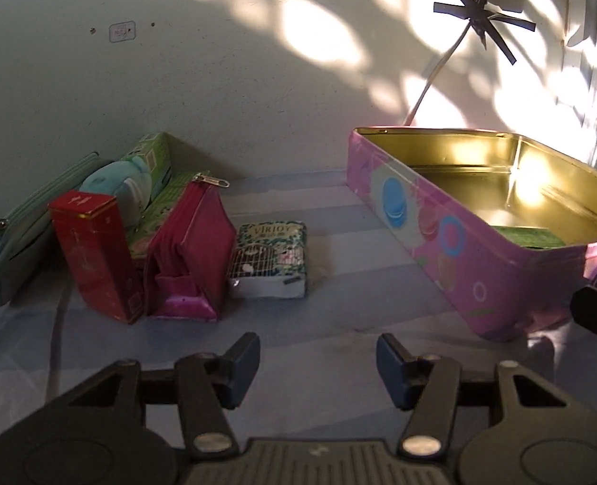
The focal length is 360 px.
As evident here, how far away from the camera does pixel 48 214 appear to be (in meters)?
0.246

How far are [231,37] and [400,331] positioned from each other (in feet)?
1.243

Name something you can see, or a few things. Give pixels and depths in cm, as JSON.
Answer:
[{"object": "striped sheet", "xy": [325, 323], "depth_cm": 22.9}, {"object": "tissue pack", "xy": [270, 256], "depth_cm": 25.8}, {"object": "open pink tin", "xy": [491, 266], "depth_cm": 19.4}]

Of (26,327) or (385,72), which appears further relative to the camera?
(385,72)

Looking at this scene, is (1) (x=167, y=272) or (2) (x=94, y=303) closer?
(1) (x=167, y=272)

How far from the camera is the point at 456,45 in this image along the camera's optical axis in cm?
44.3

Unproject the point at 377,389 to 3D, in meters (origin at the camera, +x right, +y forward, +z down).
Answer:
(0.043, 0.182, 0.081)

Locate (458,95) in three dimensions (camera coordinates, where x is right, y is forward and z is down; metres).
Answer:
(0.250, 0.492, -0.237)

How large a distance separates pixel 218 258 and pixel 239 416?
0.114m

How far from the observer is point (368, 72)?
44.4 cm

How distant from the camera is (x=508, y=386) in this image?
73 millimetres

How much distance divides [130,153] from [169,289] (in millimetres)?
182

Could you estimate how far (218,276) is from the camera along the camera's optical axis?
24.2 cm

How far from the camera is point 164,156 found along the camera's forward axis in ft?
1.325

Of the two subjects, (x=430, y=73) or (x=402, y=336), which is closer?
(x=402, y=336)

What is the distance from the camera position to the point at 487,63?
1.544 feet

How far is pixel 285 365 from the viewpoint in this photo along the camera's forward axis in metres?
0.199

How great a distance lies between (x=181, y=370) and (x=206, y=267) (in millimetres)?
141
